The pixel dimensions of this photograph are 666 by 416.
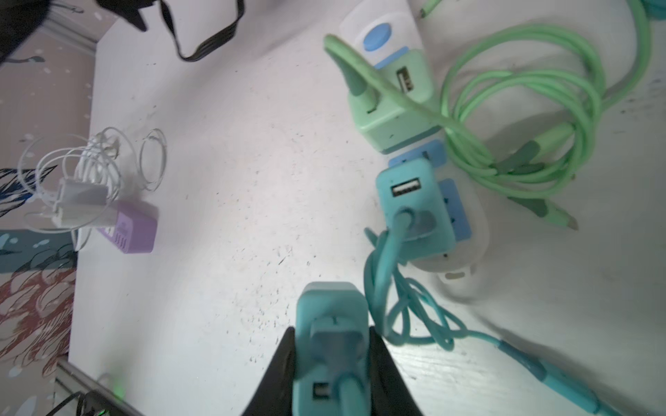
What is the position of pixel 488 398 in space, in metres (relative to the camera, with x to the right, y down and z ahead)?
(0.095, 0.110, 0.141)

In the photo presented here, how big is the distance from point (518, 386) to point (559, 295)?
0.06 meters

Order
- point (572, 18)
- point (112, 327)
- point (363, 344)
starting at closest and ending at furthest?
1. point (363, 344)
2. point (572, 18)
3. point (112, 327)

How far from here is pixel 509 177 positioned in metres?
0.13

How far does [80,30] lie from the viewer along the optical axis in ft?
1.93

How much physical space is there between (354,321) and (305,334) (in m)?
0.02

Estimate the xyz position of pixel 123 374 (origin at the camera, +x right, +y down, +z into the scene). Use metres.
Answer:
(-0.334, 0.256, 0.373)

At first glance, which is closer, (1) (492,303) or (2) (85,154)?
(1) (492,303)

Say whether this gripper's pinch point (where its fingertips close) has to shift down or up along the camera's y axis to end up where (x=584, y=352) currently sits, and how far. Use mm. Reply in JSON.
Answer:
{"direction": "down", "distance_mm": 22}

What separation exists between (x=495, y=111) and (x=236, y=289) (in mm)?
277

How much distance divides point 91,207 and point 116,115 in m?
0.24

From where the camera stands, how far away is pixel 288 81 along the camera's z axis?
9.68 inches

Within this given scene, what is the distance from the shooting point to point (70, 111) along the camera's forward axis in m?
0.58

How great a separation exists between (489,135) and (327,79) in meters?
0.14

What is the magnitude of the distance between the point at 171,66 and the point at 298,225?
0.36 metres

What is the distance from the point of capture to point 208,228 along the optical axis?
294 millimetres

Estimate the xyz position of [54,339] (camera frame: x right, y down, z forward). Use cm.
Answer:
(-63.1, 28.8, 53.1)

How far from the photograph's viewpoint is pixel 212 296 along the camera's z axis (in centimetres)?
27.9

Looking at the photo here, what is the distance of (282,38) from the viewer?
0.842 ft

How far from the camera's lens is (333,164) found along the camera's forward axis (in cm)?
21.0

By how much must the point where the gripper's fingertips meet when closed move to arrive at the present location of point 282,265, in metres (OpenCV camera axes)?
(-0.047, 0.006, 0.135)

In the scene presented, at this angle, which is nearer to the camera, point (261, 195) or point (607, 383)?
point (607, 383)

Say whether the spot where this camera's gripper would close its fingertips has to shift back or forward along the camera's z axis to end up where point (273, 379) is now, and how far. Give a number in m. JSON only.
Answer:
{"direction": "back", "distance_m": 0.032}

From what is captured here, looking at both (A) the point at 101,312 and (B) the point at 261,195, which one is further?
(A) the point at 101,312

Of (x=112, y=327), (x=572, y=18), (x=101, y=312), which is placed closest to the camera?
(x=572, y=18)

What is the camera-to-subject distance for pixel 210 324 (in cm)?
27.5

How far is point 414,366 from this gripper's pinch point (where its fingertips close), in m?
0.11
